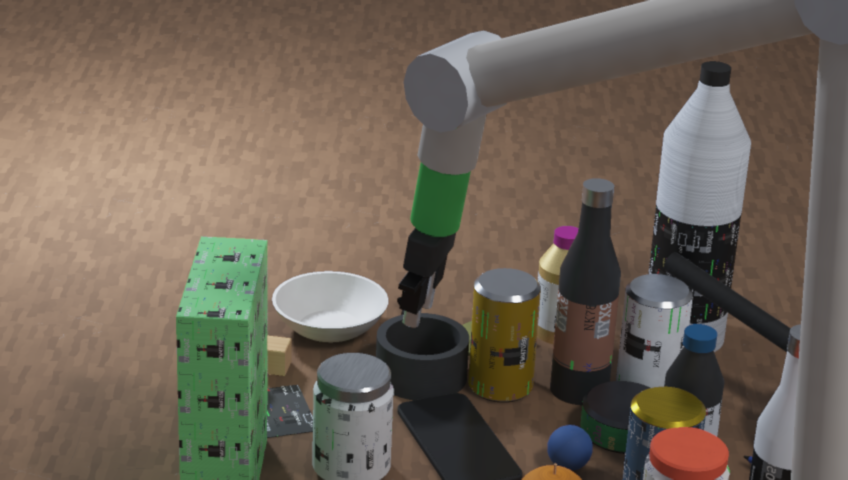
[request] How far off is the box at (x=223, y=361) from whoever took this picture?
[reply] 1.52 m.
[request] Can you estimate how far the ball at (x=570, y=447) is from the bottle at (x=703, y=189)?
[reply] 0.31 m.
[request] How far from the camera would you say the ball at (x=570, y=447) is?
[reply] 1.68 m.
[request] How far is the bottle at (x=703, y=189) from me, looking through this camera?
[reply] 1.82 m.
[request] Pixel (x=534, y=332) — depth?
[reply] 1.79 m.
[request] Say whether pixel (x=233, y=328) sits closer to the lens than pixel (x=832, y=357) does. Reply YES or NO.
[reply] NO.
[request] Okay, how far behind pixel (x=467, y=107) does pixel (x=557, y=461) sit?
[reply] 0.35 m.
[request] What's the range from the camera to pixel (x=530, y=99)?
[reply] 2.51 m.
